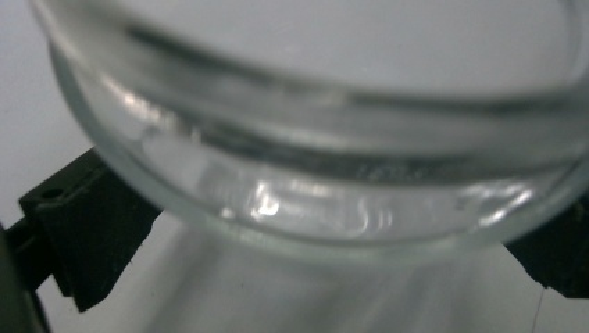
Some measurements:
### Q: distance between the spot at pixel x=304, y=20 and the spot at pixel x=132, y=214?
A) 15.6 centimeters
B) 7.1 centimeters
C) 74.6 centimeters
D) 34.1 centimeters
A)

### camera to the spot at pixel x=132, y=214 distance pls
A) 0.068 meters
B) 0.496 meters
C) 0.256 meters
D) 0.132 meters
A)

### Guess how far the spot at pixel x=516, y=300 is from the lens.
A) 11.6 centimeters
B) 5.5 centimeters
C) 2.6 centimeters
A)

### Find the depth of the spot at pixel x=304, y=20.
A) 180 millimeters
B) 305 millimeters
A)

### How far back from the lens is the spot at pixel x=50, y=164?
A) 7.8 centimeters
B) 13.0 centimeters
B)

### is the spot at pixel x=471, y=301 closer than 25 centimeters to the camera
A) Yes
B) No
A)

